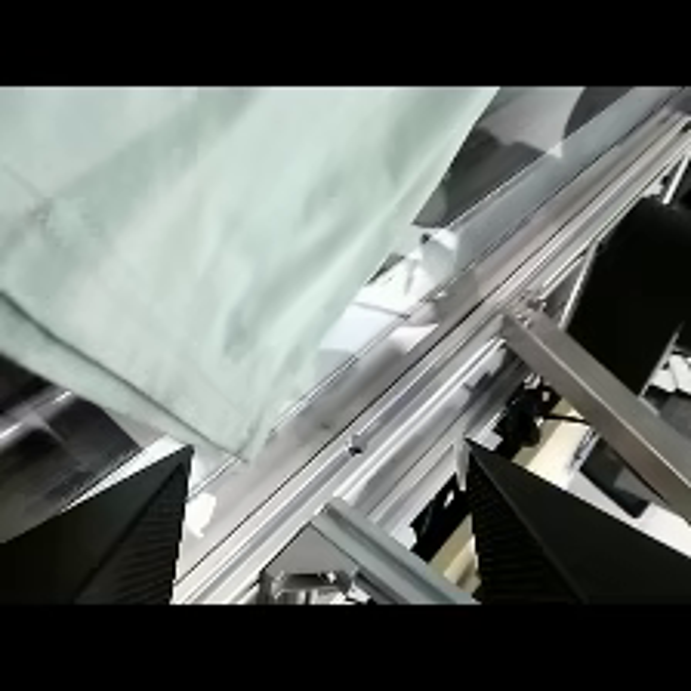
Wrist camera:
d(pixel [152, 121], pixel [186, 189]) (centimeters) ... 2.2
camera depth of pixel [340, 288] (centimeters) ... 26.1
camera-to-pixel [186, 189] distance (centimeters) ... 17.5
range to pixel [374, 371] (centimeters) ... 34.8
